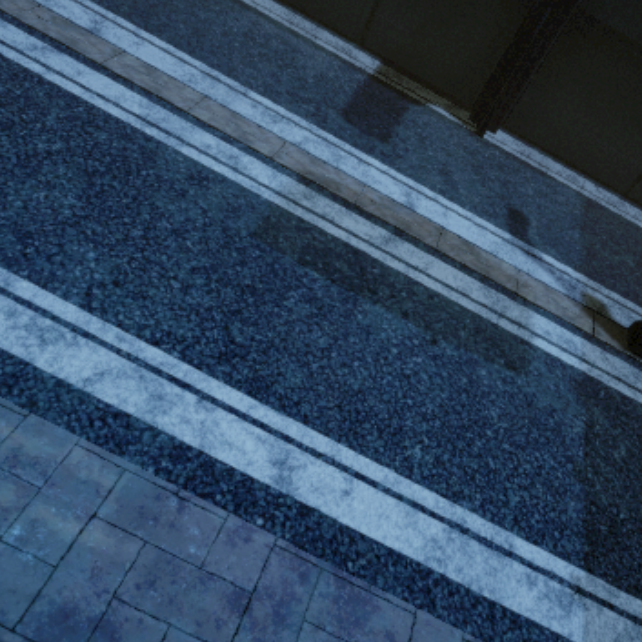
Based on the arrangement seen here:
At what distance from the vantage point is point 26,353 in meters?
4.75

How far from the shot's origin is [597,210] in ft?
35.2

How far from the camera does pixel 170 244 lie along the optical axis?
6.16 meters

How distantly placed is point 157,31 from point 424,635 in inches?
347

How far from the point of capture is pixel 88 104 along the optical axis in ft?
23.8

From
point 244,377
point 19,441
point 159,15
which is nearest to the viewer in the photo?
point 19,441

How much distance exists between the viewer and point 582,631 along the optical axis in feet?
15.7

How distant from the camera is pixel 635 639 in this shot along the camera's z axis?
194 inches

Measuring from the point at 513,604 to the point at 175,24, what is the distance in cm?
925

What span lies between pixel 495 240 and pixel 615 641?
549cm

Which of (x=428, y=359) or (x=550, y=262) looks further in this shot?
(x=550, y=262)

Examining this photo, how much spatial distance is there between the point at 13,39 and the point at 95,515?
637cm

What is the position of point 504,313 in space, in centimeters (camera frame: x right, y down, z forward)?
(240, -8, 749)

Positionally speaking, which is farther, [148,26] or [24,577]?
[148,26]

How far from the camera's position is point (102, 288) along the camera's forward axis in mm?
5466

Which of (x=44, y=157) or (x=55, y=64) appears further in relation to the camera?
(x=55, y=64)

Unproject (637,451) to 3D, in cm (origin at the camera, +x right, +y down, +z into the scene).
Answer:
(372, 155, 662)

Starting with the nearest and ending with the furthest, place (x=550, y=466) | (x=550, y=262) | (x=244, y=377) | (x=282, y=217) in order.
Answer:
1. (x=244, y=377)
2. (x=550, y=466)
3. (x=282, y=217)
4. (x=550, y=262)

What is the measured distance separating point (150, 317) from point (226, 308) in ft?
2.49

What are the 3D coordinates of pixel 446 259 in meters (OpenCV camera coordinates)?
(1.71, -0.82, 7.88)

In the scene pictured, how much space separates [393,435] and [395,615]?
1.66m

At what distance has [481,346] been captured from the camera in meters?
6.87

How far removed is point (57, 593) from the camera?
369 centimetres
